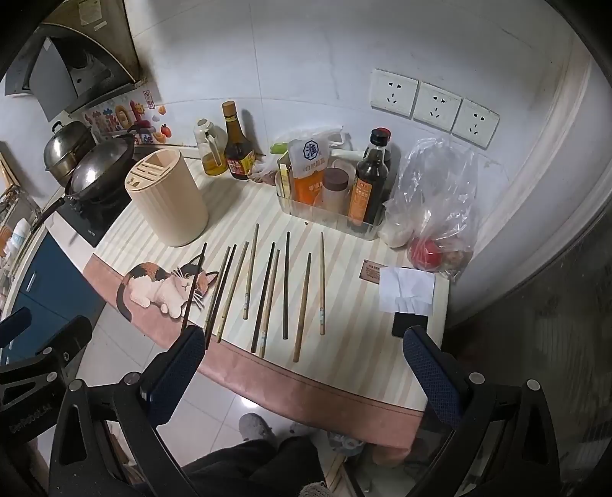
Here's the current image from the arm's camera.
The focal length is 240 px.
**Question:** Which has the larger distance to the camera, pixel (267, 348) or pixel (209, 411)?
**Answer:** pixel (209, 411)

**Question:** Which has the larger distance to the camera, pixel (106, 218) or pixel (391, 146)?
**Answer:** pixel (106, 218)

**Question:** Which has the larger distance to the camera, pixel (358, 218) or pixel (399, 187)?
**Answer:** pixel (358, 218)

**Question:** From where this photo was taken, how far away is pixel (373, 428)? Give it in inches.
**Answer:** 13.3

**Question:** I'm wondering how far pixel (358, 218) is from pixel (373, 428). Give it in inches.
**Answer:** 17.0

